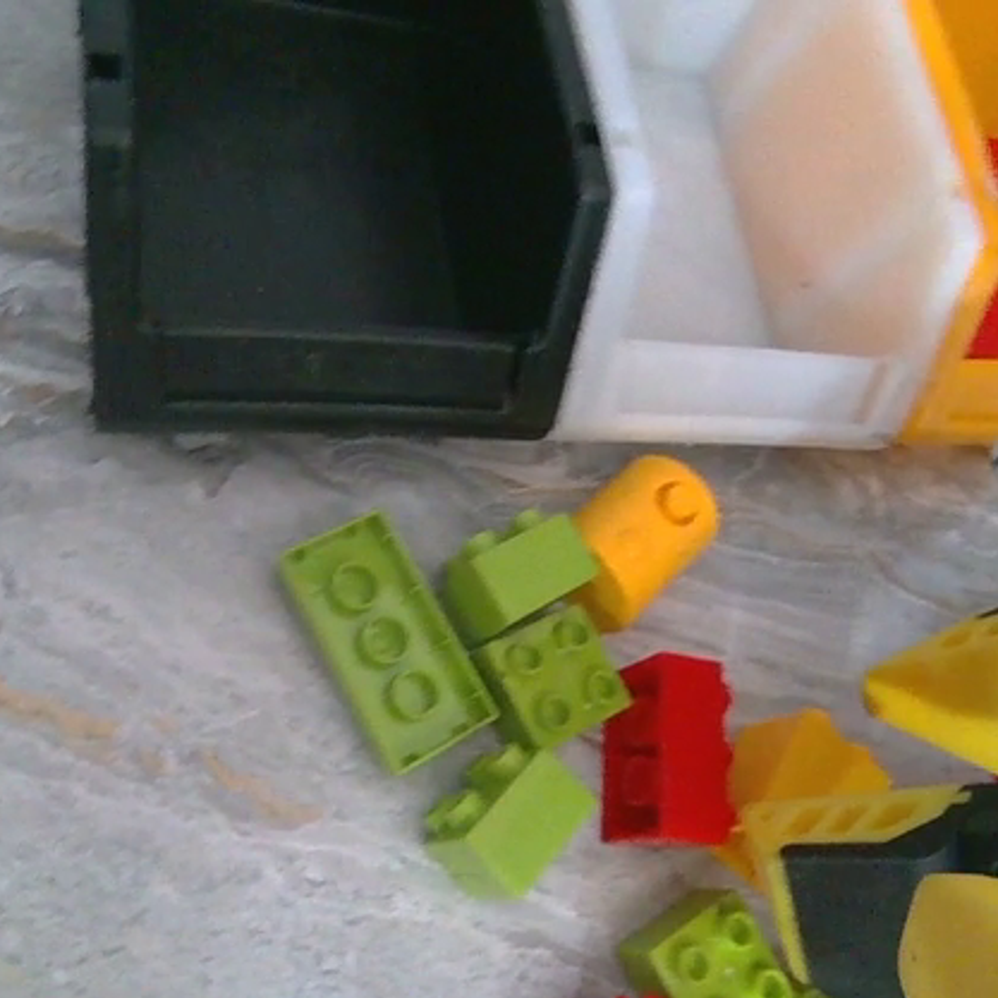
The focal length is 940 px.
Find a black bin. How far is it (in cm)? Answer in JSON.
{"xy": [348, 197], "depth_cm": 29.4}
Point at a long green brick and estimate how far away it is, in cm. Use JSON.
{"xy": [405, 676], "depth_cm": 24.3}
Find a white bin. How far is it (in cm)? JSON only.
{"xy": [795, 233], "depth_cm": 32.4}
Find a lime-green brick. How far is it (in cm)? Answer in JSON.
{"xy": [704, 956], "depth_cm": 23.3}
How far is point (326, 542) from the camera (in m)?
0.25
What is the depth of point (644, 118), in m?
0.35
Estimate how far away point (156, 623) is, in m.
0.24
